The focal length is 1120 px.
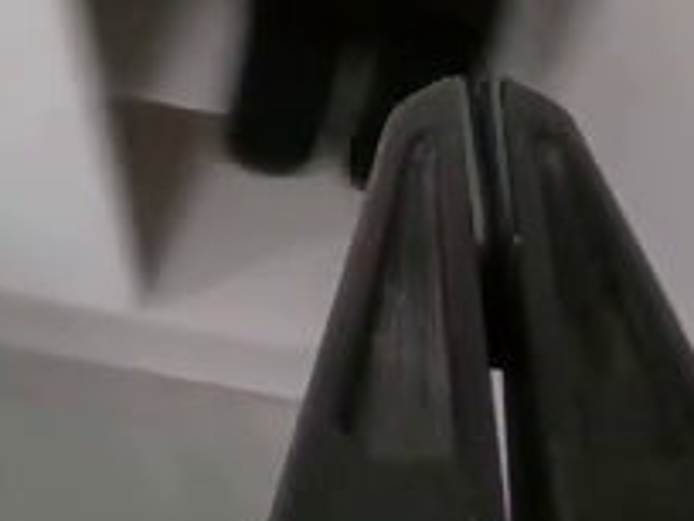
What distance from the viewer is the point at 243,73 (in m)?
0.807

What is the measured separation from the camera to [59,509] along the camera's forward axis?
110.2 cm

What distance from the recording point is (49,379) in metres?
1.136

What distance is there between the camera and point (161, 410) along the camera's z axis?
3.704 feet

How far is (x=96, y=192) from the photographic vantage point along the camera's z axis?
0.717 meters

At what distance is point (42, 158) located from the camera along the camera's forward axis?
2.263ft

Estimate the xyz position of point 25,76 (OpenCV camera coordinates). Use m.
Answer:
(-0.175, -0.101, 0.609)

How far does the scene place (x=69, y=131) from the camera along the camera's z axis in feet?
2.146

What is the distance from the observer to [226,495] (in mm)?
1106

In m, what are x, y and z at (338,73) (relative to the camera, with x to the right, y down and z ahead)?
(-0.006, -0.134, 0.791)

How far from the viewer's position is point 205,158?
1025 millimetres

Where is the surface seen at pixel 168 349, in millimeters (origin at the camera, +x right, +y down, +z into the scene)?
(-156, 76, 994)
